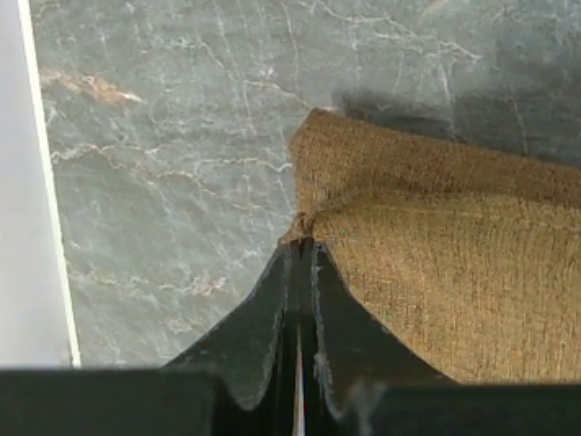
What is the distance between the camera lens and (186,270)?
28.4 centimetres

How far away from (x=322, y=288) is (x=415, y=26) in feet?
0.272

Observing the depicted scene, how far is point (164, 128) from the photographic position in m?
0.249

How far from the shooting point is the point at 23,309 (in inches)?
18.38

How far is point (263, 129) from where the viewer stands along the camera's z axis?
0.707 ft

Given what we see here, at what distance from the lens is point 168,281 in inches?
11.77

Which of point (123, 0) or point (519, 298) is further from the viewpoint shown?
point (123, 0)

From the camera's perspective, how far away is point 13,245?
429 millimetres

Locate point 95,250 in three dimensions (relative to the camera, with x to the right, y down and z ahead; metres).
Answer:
(-0.099, 0.016, 0.330)

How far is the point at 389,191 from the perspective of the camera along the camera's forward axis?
6.54 inches

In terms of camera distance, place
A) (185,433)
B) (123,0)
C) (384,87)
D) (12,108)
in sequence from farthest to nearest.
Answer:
(12,108) → (123,0) → (384,87) → (185,433)

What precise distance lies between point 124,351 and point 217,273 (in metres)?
0.122

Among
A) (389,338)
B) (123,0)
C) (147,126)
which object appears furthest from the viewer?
(147,126)

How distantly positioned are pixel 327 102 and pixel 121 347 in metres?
0.226

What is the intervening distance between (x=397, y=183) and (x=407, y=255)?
0.77 inches

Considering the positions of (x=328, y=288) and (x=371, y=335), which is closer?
(x=371, y=335)

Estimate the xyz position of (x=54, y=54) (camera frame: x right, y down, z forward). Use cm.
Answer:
(-10.2, -7.1, 27.4)

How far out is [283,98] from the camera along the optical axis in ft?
0.668

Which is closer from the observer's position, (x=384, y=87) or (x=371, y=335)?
(x=371, y=335)

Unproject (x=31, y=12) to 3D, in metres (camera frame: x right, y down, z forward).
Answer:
(-0.111, -0.088, 0.271)

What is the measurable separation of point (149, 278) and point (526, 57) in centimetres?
21.2

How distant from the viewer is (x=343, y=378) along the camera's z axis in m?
0.078

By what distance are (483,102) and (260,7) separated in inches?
2.96
